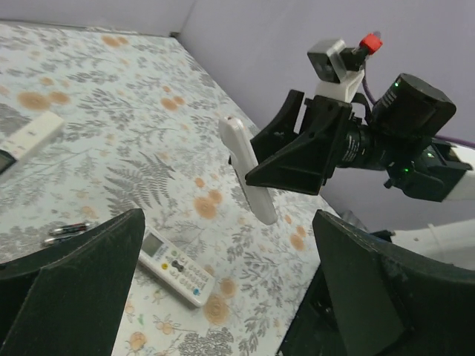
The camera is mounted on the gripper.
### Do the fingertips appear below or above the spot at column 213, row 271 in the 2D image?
Above.

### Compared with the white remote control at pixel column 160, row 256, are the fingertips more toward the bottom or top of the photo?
Top.

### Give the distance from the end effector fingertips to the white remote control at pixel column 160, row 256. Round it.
0.26 m.

